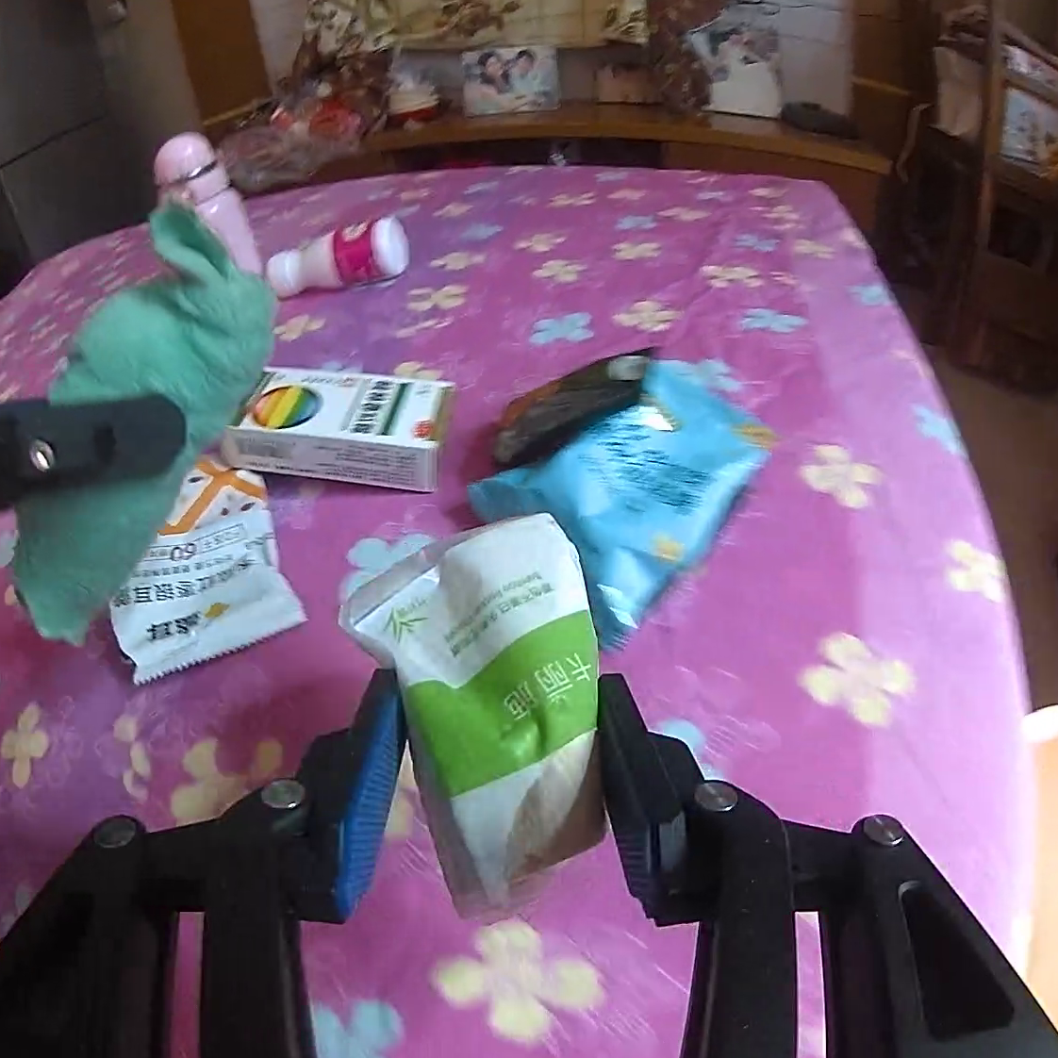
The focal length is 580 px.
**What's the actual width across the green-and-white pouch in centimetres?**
3.9

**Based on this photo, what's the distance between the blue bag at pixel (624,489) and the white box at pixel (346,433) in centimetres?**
12.1

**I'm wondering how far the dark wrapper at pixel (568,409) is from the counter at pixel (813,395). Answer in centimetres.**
16.1

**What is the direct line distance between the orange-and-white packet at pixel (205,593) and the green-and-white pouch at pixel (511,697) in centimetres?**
17.2

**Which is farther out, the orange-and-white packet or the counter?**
counter

